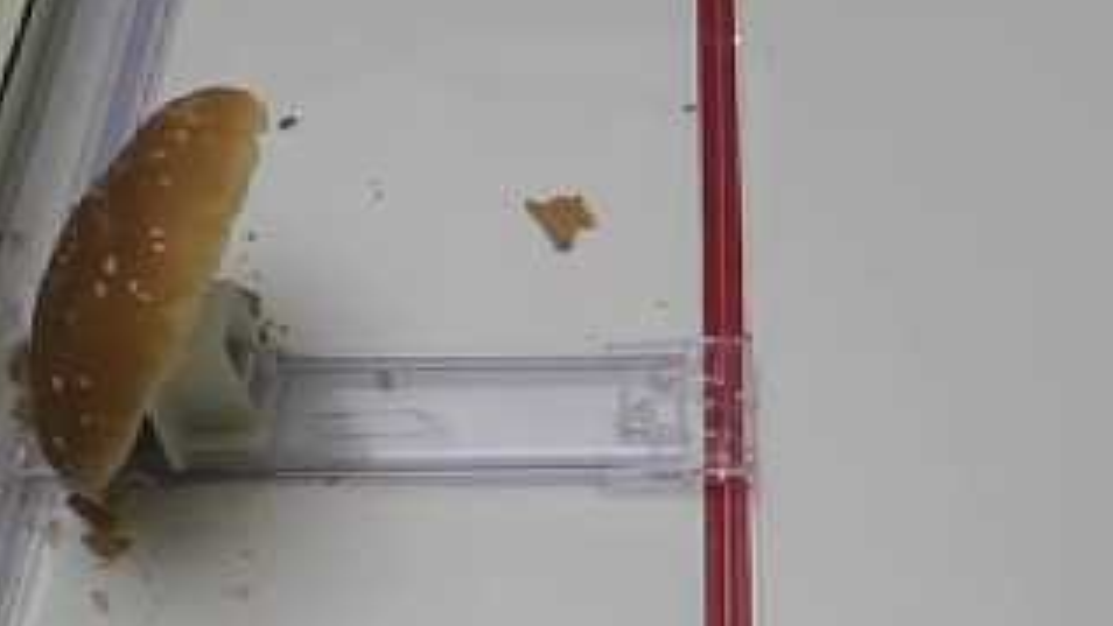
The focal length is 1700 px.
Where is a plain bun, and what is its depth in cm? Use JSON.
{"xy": [152, 225], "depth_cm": 33.8}
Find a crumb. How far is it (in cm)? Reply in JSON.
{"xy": [565, 215], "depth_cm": 44.8}
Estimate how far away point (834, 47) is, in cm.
48.3
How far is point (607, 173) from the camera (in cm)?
45.7
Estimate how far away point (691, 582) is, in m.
0.382
